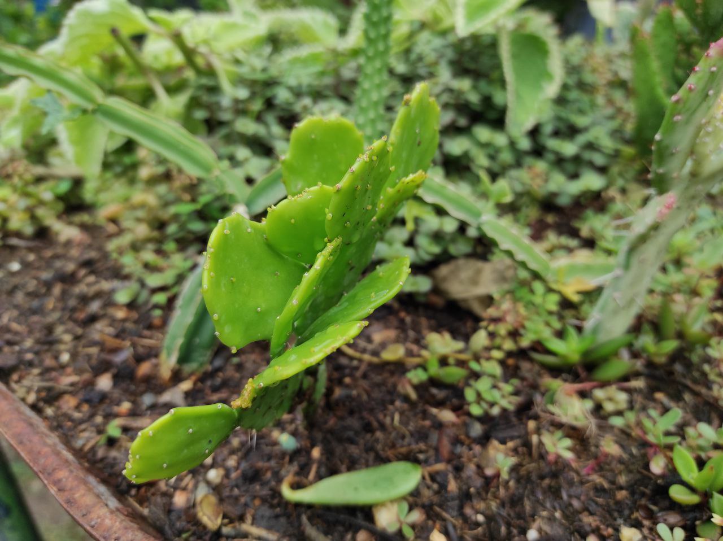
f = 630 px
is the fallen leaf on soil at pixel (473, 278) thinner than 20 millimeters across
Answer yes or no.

no

